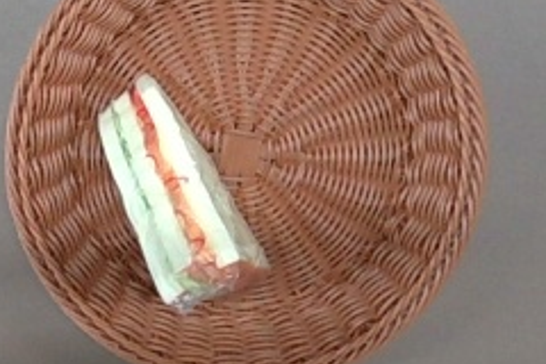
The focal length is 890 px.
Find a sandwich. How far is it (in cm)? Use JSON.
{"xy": [203, 253], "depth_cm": 48.2}
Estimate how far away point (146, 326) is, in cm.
58.3
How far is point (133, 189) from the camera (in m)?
0.521
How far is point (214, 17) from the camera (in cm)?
56.2
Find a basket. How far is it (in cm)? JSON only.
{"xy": [315, 62], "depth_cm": 56.3}
